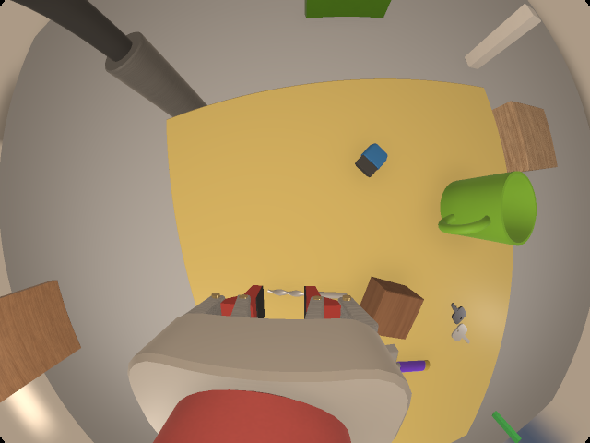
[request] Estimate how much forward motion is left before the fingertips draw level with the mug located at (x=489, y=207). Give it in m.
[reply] Approx. 0.036 m.
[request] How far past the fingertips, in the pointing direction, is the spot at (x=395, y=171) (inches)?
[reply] Approximately 5.0 in.
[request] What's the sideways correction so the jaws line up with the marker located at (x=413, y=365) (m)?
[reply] Approximately 0.178 m to the right.
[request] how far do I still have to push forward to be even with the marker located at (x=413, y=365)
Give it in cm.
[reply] 11.2 cm ahead.
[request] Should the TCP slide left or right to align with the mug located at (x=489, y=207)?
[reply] Right!
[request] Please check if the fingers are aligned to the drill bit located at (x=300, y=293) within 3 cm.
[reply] no
